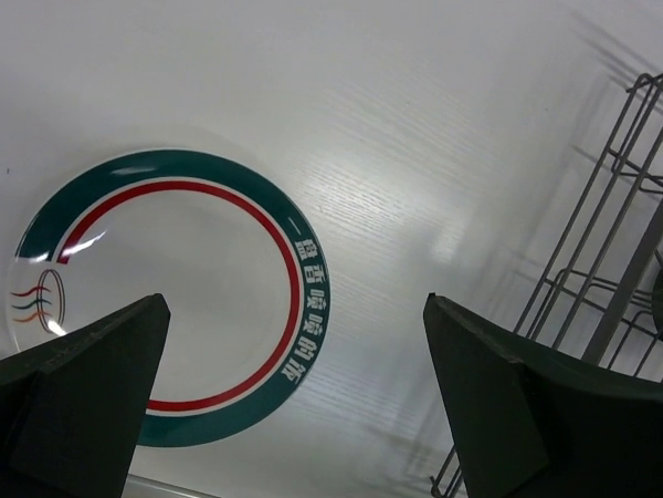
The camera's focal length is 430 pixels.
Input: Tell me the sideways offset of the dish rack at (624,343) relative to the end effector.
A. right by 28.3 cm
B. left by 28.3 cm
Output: A
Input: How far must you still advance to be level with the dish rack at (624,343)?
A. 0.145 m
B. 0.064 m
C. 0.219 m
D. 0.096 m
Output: D
